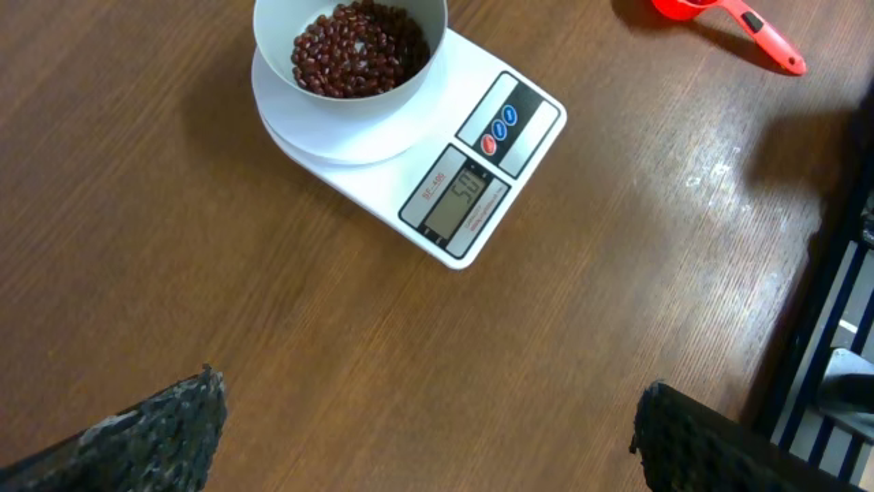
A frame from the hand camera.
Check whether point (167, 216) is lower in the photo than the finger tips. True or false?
False.
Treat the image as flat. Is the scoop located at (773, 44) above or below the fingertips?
The scoop located at (773, 44) appears above the fingertips in the image.
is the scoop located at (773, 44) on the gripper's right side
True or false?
True
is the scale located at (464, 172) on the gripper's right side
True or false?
True
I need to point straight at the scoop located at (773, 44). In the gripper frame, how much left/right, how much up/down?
It's 27.5 centimetres right and 6.3 centimetres up in the gripper's frame.
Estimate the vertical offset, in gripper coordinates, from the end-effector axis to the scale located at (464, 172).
You'd move 2.2 centimetres down.
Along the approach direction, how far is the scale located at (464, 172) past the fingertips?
Looks like 24.3 centimetres.
